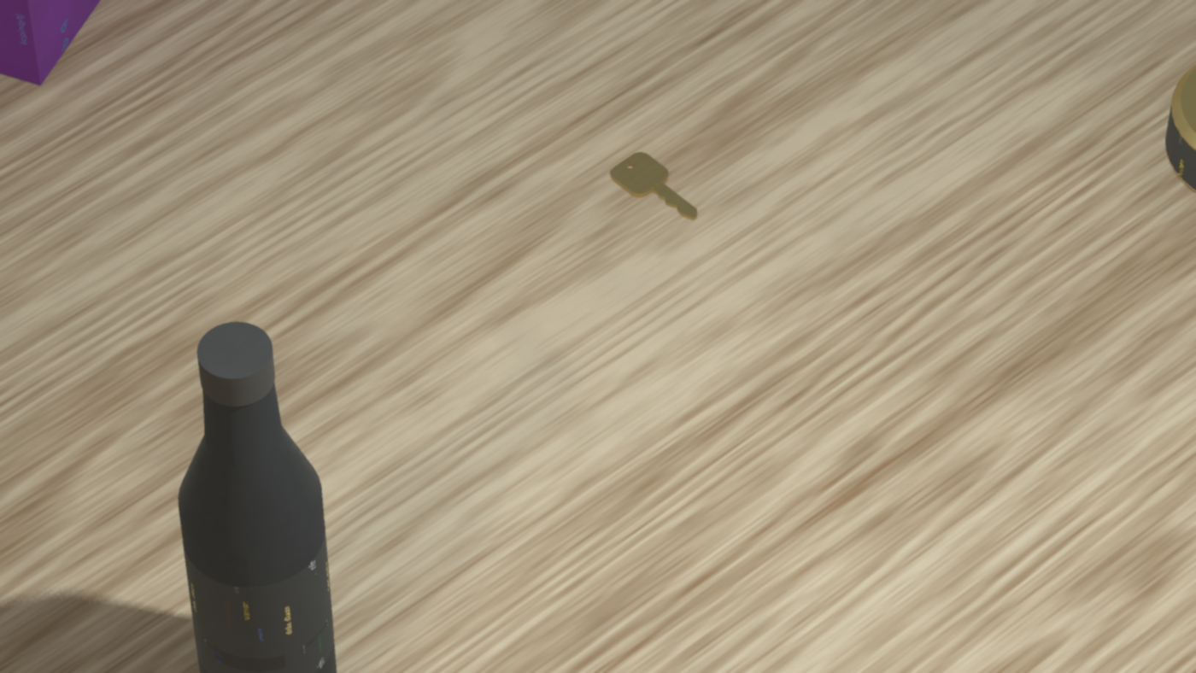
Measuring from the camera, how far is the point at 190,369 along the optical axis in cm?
178.7

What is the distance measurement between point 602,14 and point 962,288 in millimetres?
258

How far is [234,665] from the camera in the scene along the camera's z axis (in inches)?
63.04

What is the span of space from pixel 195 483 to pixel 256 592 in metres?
0.06

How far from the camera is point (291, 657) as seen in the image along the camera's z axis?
1600 mm

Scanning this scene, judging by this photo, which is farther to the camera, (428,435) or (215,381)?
(428,435)

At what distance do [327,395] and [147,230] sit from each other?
0.465 ft

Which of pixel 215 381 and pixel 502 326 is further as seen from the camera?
pixel 502 326

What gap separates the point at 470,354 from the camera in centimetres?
179.3

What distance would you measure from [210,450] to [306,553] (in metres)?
0.07

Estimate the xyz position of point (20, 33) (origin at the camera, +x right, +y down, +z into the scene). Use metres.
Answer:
(-0.290, -0.152, 1.886)

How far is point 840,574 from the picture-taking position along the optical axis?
1708mm

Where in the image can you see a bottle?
(253, 522)

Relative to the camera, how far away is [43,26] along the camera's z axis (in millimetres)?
1891

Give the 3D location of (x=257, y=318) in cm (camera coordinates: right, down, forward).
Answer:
(-16.4, -0.8, 180.8)

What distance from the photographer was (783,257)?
1836mm

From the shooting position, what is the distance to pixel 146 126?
1.89m
